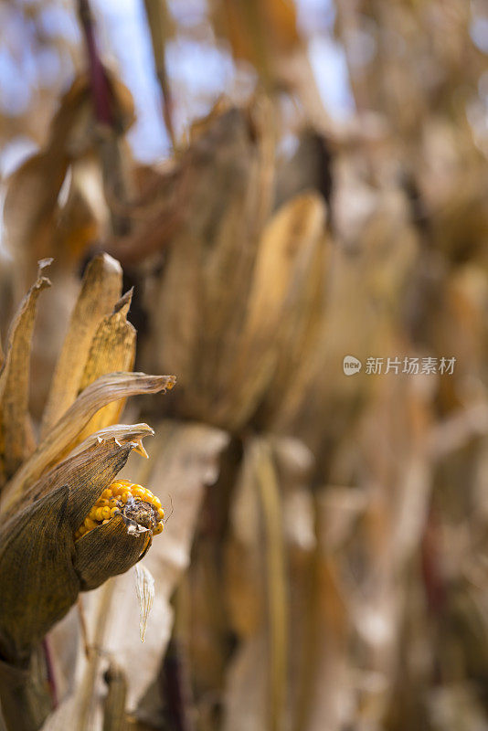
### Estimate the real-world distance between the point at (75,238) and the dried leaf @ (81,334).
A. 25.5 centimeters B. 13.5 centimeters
A

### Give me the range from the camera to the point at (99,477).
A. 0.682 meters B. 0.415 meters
B

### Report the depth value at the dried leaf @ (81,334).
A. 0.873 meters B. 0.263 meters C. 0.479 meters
C

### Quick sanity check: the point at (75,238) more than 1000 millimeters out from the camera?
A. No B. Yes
A

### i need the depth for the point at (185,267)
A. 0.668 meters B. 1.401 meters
A

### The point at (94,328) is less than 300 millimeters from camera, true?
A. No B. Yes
A

